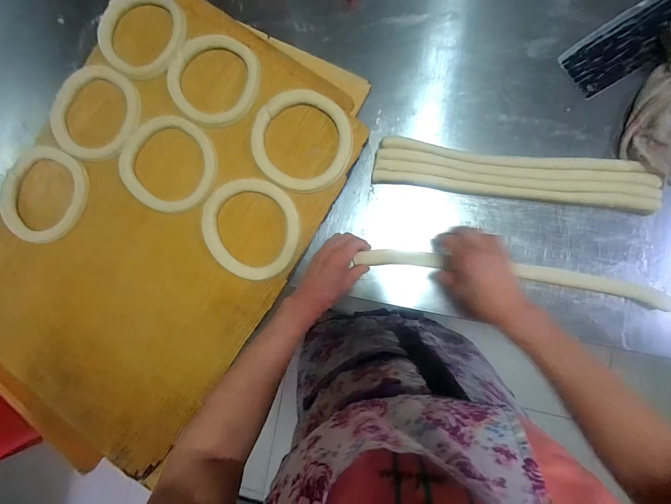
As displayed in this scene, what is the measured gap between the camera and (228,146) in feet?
1.82

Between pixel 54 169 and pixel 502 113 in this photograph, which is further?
pixel 54 169

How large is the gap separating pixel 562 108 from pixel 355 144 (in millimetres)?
326

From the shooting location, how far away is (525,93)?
1.636 feet

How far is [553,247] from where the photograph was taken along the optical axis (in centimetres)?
48.9

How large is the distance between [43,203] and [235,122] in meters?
0.43

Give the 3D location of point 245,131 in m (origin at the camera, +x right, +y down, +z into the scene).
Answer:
(-0.159, -0.212, 0.556)

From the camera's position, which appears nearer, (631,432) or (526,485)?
(526,485)

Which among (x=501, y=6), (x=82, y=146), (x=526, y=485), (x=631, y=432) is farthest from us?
(x=82, y=146)

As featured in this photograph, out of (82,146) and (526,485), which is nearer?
(526,485)

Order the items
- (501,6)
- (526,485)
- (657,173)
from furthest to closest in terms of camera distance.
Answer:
1. (501,6)
2. (657,173)
3. (526,485)

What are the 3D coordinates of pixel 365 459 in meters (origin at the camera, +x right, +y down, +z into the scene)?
(0.022, 0.152, 0.233)

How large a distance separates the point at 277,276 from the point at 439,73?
42.8 cm

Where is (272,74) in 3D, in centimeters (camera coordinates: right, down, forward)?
(-10.9, -30.6, 54.8)

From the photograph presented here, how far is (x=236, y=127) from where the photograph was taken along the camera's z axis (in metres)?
0.56

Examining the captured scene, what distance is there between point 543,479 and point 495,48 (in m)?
0.58

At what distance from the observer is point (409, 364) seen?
43.0 cm

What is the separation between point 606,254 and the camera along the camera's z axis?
0.48 m

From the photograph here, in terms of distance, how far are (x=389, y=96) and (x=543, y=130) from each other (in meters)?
0.25

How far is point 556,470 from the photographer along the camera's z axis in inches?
8.45

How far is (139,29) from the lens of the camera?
620mm

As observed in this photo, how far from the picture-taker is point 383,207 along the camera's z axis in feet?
1.73

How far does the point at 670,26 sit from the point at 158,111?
0.83 metres
